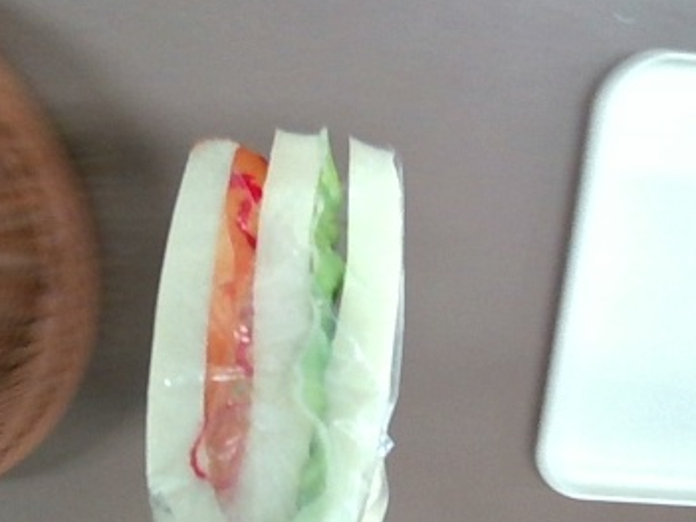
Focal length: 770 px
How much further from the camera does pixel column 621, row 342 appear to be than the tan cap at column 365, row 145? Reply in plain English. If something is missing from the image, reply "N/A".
N/A
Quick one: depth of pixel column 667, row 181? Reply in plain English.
Somewhere near 418 mm.
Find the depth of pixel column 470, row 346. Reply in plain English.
About 452 mm.
